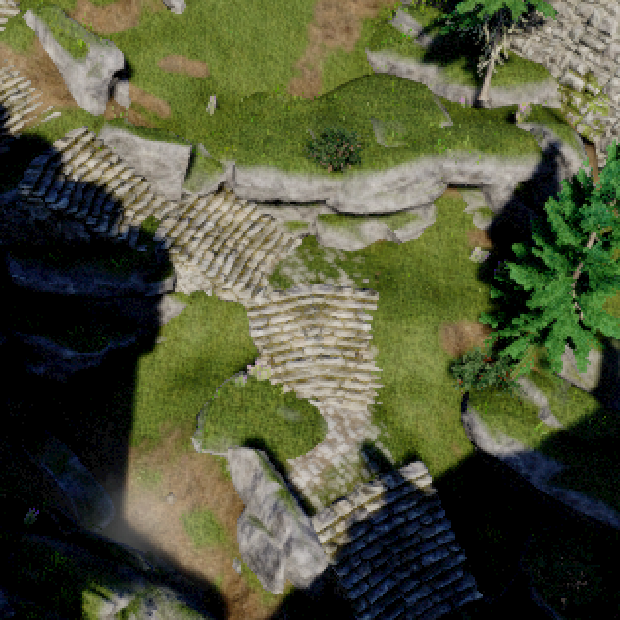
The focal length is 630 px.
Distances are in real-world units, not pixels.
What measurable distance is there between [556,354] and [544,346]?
45 centimetres

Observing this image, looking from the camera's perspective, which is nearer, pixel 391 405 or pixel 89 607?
pixel 89 607

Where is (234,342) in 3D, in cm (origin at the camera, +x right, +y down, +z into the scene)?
(-257, 118, 2050)

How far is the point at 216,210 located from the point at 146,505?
402 inches

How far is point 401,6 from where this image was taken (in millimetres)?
27039

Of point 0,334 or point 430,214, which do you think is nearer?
point 0,334

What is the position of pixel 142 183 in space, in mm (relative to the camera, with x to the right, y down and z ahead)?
(-5744, -4130, 21271)

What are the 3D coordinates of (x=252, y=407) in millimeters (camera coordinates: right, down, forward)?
(-1858, 3100, 19097)

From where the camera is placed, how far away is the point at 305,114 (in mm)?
24242

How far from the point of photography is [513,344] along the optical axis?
19868 millimetres

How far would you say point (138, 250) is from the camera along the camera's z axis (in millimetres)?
19547

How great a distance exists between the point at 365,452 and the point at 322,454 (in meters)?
1.30

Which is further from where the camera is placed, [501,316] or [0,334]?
[501,316]

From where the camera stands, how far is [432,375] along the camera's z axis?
65.7 ft

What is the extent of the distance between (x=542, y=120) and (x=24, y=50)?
686 inches

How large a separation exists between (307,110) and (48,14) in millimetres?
9417

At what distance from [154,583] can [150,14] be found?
19511mm

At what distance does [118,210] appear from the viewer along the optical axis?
2017 centimetres

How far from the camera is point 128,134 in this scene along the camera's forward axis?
68.8ft

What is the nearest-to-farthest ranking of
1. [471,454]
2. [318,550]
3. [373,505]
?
[318,550] → [373,505] → [471,454]

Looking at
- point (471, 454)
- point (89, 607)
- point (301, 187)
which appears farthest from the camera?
point (301, 187)

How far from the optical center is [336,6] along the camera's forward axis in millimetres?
27375

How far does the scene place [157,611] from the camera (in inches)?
594
